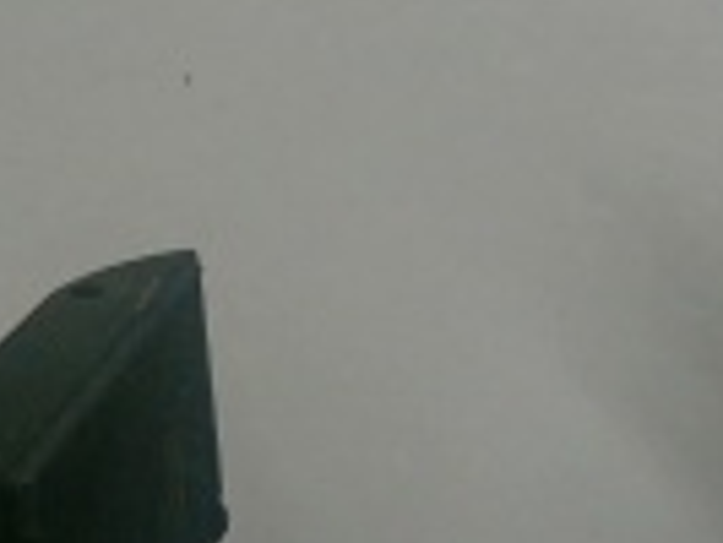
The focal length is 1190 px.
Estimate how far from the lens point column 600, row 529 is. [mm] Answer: 147 mm, roughly.
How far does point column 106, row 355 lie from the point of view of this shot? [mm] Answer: Roughly 87 mm.
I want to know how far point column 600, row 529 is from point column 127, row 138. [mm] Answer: Roughly 107 mm.
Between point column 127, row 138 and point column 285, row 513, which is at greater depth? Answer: Point column 127, row 138 is more distant.
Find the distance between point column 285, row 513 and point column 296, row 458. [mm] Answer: Roughly 8 mm.
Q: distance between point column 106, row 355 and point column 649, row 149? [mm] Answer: Close to 101 mm.
